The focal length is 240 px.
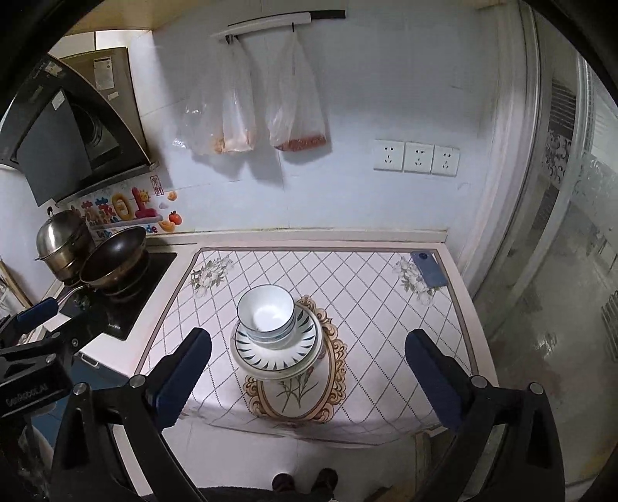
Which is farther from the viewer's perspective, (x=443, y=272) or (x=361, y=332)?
(x=443, y=272)

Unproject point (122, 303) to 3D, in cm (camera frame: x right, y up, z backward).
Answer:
(-65.0, -15.0, -64.3)

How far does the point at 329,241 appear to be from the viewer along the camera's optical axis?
80.6 cm

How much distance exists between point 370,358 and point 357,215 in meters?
0.45

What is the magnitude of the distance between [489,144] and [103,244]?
1388mm

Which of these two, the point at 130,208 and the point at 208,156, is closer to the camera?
the point at 208,156

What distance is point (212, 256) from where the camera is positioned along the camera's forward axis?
0.80 m

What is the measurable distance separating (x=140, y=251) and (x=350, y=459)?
125.1 centimetres

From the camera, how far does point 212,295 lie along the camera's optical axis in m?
0.66

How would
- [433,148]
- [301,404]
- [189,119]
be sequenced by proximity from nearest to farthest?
[301,404]
[189,119]
[433,148]

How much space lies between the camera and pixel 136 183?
2.330 ft

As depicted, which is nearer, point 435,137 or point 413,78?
point 413,78

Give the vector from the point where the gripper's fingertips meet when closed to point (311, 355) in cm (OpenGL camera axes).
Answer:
(0.6, -16.0, -33.9)

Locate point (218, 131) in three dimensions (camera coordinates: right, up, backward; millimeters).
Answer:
(-232, 339, -526)

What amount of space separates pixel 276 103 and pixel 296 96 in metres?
0.05

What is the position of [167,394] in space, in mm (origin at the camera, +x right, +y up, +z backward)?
(-53, -51, -69)

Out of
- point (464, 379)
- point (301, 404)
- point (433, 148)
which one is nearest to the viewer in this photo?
point (464, 379)

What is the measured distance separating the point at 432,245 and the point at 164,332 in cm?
89.4

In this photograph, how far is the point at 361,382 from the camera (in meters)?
0.44

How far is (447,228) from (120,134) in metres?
1.10

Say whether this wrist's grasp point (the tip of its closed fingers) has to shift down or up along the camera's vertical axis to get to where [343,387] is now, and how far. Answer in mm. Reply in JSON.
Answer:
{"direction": "down", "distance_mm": 224}

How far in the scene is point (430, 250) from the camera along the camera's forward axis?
0.73 m

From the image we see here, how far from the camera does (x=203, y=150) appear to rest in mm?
564

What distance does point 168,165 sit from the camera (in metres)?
0.66

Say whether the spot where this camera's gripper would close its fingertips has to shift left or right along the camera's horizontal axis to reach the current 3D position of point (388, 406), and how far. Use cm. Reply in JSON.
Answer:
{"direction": "right", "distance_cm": 16.2}

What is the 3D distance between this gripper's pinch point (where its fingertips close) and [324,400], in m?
0.38

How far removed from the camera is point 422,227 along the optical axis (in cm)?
74.7
